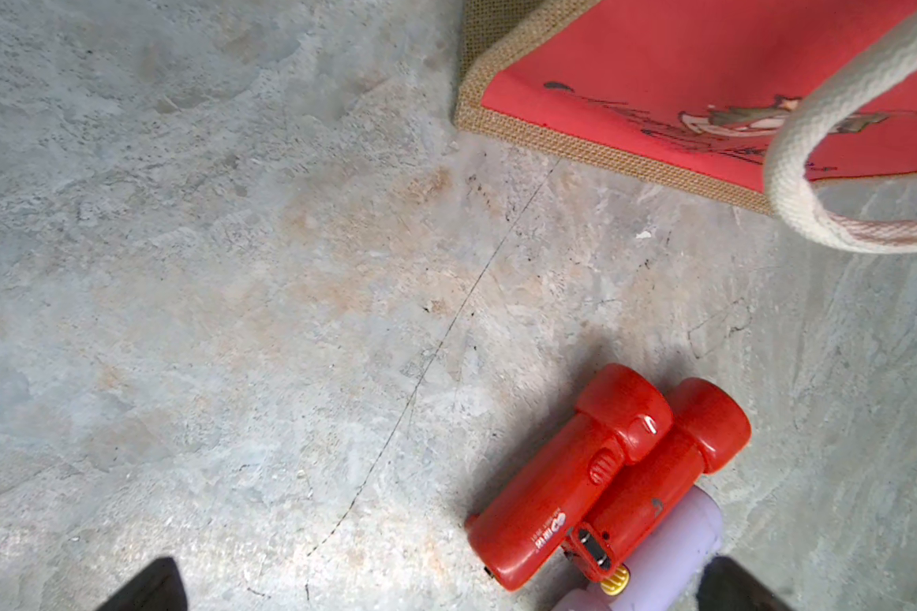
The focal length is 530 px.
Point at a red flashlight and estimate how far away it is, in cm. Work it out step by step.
Position in the image: (619, 421)
Edges: (484, 563), (650, 384)
Apparent size = √((650 − 484)² + (563 − 384)²) = 244 px
Physical size ≈ 11.8 cm
Distance = focal length × physical size ÷ apparent size = 530 × 11.8 ÷ 244 = 25.6 cm
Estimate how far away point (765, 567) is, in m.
0.359
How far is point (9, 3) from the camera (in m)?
0.218
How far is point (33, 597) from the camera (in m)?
0.217
